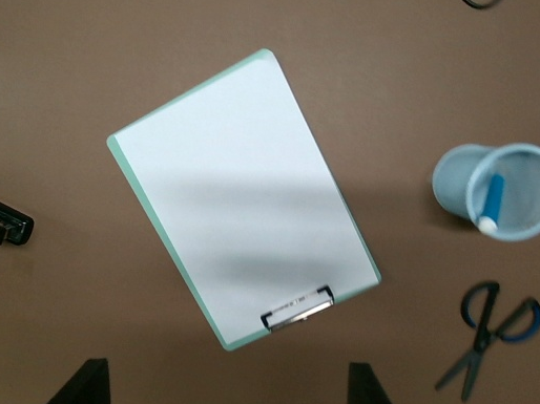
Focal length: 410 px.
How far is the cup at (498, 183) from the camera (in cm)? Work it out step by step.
Physical size ≈ 8.9 cm
Edges: (498, 147), (500, 240)
Size in pixels = √((500 - 498)² + (240 - 147)²) = 93 px
Distance = focal length · physical size / size in pixels = 410 · 8.9 / 93 = 39.2 cm
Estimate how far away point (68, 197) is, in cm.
50.6
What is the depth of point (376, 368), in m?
0.53
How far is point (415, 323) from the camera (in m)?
0.51
